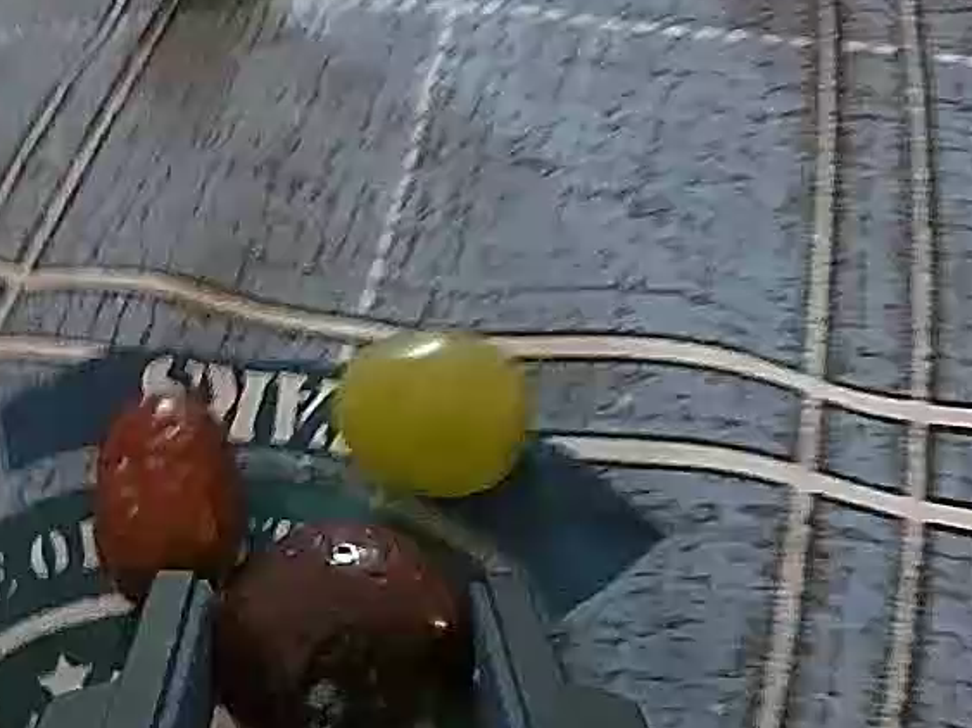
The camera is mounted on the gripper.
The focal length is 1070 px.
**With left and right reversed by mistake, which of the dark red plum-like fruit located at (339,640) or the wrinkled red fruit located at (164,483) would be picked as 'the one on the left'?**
The dark red plum-like fruit.

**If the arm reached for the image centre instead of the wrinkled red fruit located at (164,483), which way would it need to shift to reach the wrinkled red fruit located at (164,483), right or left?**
Left.

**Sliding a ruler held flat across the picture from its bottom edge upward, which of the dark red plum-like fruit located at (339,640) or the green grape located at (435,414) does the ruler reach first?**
The dark red plum-like fruit.

